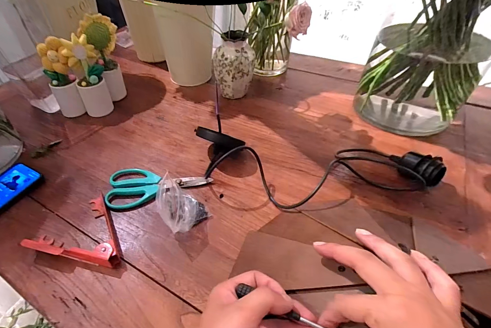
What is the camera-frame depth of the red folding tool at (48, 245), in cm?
41.1
